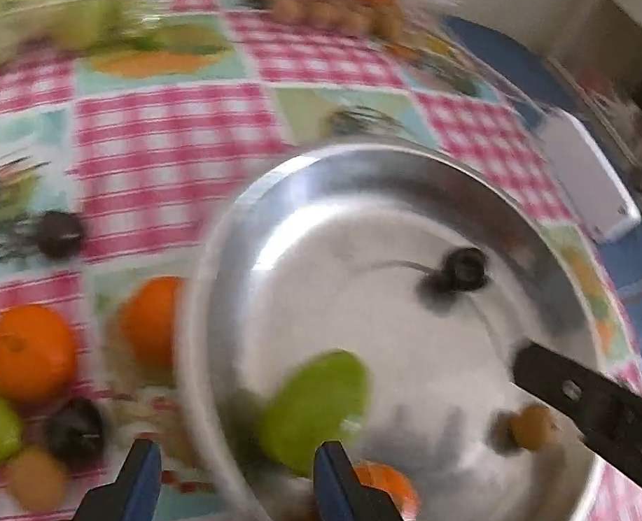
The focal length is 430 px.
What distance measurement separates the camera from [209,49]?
29.3cm

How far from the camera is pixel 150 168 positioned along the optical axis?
0.22m

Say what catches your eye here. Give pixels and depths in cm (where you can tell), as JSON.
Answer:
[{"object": "orange", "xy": [391, 485]}, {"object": "dark plum", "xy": [464, 268], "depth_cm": 23.0}, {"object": "steel bowl", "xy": [219, 279], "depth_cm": 17.1}, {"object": "lone plum", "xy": [61, 235], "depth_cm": 16.9}, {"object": "small brown fruit", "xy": [531, 426], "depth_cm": 19.6}]

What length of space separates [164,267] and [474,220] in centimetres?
18.5

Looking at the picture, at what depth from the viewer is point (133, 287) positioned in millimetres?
185

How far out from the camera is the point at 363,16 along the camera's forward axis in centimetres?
36.1

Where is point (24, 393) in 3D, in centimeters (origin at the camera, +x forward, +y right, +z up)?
(12.5, -10.8, -4.6)

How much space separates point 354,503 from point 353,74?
12.29 inches

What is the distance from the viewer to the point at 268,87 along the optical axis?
0.927ft

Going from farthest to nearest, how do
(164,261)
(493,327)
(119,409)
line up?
1. (493,327)
2. (164,261)
3. (119,409)

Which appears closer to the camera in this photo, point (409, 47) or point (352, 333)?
point (352, 333)

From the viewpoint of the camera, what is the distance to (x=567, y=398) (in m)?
0.13

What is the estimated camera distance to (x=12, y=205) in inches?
7.31

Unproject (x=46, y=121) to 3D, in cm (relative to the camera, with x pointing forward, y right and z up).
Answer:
(21.9, -16.2, 9.5)

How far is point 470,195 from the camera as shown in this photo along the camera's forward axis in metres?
0.26

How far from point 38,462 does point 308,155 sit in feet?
0.60

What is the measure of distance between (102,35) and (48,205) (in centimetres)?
15.4

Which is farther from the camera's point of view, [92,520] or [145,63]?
[145,63]
